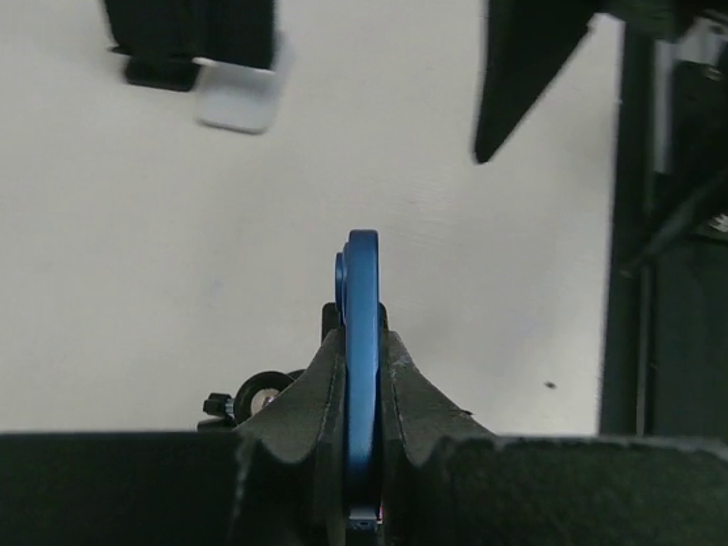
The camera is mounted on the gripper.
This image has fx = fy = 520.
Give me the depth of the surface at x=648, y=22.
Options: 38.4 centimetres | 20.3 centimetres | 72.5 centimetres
20.3 centimetres
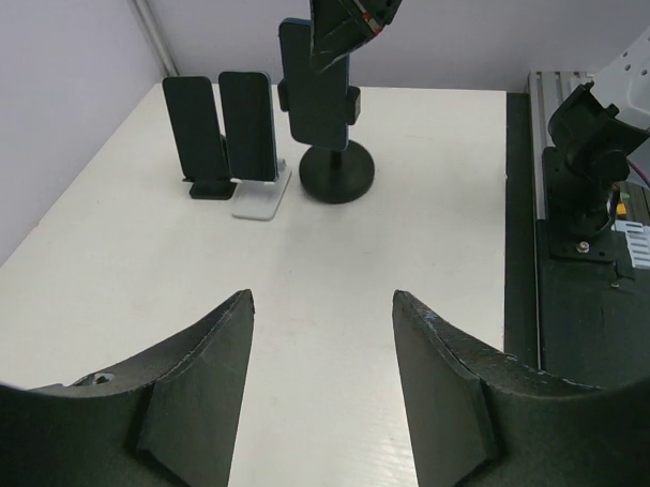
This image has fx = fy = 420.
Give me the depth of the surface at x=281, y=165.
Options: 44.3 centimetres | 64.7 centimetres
64.7 centimetres
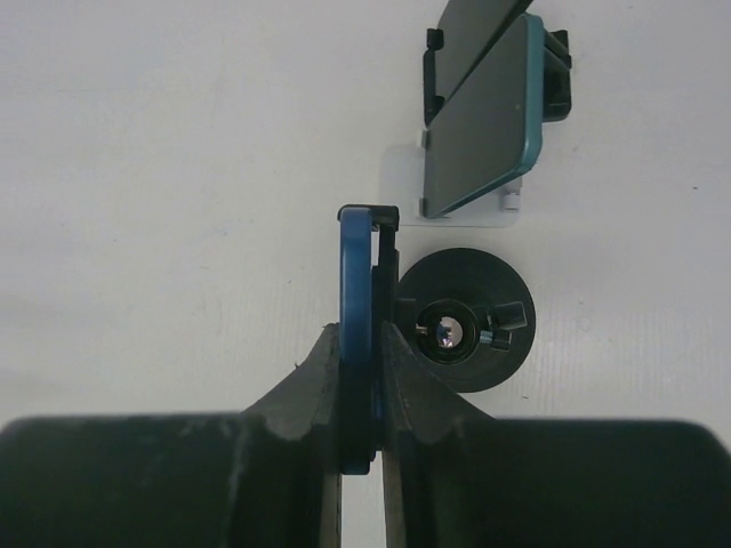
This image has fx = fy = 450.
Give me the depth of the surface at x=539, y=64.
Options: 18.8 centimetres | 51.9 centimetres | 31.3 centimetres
18.8 centimetres
